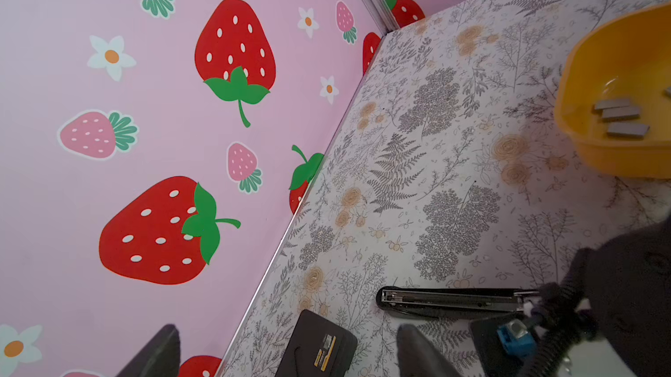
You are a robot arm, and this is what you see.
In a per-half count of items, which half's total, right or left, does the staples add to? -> right
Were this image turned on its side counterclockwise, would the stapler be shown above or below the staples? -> below
